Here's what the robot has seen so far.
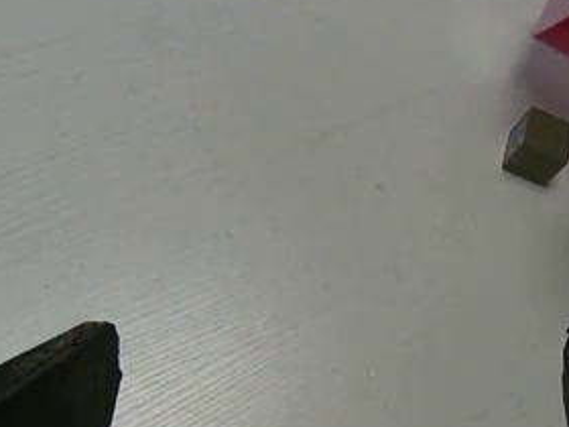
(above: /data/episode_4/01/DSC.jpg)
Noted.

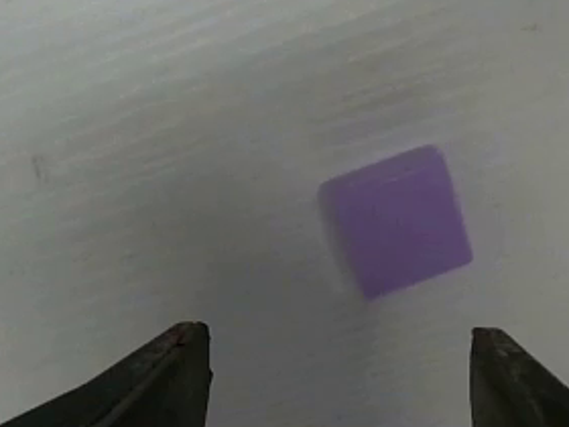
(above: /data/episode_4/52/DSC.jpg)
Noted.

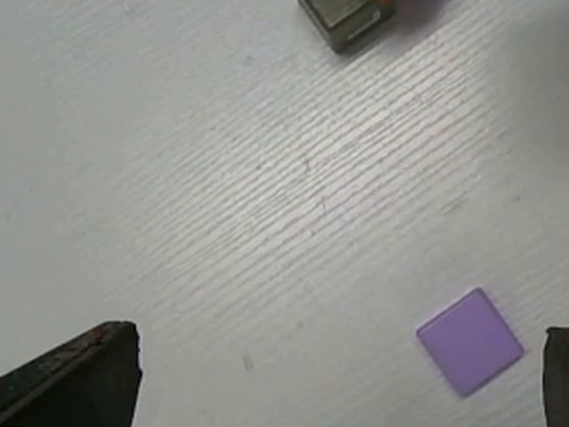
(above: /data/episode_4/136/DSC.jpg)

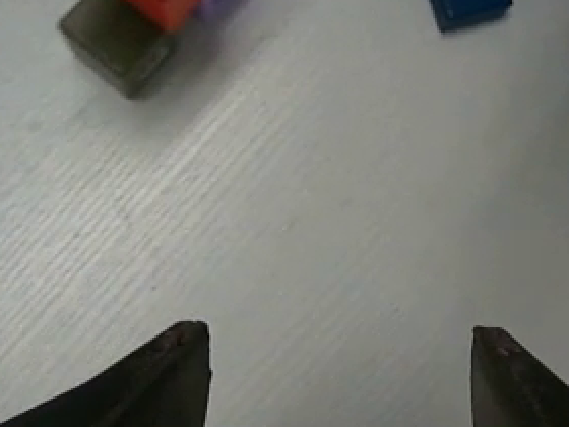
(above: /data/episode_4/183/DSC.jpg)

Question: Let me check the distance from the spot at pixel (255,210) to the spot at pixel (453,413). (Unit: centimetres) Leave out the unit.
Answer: 11.2

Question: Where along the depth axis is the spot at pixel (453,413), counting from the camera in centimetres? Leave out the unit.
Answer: 30.9

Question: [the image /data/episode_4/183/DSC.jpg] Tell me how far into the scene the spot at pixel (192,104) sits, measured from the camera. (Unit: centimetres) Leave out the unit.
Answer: 31.7

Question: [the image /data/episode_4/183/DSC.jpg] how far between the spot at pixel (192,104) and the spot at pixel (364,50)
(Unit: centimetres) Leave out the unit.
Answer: 7.3

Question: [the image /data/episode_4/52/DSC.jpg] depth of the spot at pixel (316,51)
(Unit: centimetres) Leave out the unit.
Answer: 19.3

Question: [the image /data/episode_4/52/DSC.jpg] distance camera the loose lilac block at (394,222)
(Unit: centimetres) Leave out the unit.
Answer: 19.8

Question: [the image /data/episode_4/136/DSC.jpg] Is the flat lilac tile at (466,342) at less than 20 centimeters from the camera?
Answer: no

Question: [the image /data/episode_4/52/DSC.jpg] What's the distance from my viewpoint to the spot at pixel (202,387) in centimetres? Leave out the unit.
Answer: 14.4

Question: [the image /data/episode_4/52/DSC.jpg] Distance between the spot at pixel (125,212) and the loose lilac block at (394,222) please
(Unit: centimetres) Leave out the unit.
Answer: 6.7

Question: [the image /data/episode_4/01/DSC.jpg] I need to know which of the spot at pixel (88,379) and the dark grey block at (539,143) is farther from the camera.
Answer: dark grey block at (539,143)

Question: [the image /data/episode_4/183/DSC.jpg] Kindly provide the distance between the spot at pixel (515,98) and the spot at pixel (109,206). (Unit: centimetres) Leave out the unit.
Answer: 16.9

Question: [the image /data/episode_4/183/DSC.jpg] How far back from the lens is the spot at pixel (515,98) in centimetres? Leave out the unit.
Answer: 32.7

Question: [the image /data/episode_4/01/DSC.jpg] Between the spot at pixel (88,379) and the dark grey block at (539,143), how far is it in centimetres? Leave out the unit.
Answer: 35.9

